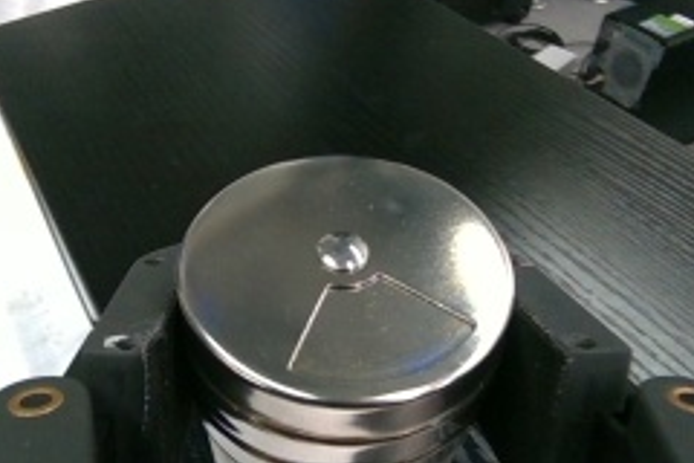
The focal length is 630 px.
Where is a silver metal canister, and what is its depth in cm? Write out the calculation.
Position in the image: (348, 264)
Opposite edges: (199, 404), (489, 350)
Span in the image = sqrt((489 - 199)^2 + (404 - 350)^2) = 295 px
Real span ≈ 3.6 cm
Distance from the camera = focal length * real span / span in the image = 630 * 3.6 / 295 = 7.7 cm
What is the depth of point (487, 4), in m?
1.99
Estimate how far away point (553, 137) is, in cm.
22.2
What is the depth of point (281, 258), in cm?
8.2
